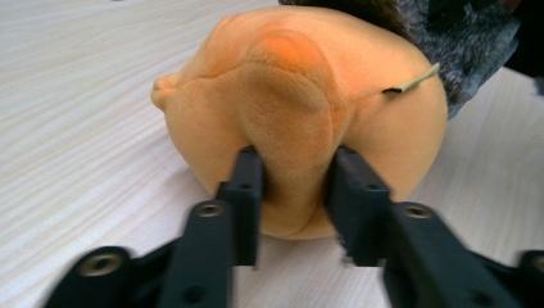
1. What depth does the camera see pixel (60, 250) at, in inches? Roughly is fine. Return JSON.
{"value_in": 5}
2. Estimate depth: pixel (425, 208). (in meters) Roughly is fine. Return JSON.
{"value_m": 0.07}
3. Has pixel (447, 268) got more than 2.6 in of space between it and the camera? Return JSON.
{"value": false}
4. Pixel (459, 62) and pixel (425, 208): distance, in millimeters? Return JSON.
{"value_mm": 105}
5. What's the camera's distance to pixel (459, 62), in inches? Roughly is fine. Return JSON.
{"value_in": 5}
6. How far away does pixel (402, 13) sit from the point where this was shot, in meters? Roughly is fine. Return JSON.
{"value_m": 0.13}
